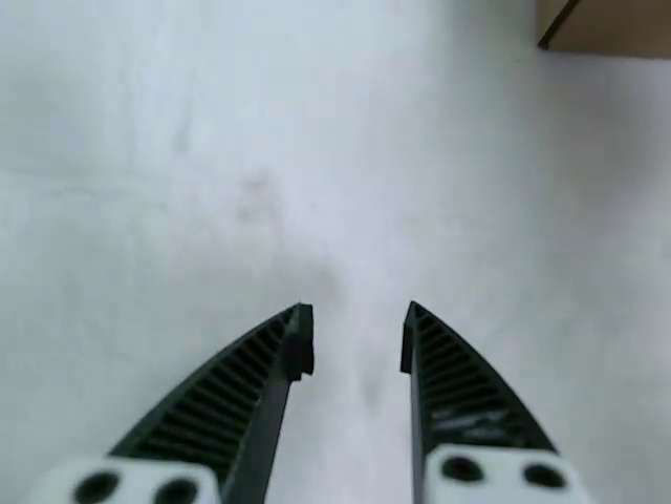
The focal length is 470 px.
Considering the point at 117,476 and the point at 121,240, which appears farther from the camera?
the point at 121,240

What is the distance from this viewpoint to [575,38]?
0.16 metres

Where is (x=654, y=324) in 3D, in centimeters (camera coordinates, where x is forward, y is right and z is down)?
(15.3, 10.3, 2.4)

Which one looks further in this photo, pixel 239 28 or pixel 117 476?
pixel 239 28

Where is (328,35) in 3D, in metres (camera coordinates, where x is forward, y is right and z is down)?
(0.168, -0.002, -0.076)

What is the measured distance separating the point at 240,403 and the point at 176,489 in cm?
2.5

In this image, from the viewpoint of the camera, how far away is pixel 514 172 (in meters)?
0.16

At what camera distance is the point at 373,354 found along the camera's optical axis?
152mm

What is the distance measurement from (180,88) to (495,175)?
0.11 meters

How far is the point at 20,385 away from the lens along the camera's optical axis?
0.15 meters

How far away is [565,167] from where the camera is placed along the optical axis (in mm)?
161

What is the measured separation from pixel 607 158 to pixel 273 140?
11.4cm

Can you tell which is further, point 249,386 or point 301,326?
point 301,326

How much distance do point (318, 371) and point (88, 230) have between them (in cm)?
8.9

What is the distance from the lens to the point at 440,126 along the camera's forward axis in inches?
6.43

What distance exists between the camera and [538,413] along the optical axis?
149 mm

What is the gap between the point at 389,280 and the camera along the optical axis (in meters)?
0.16
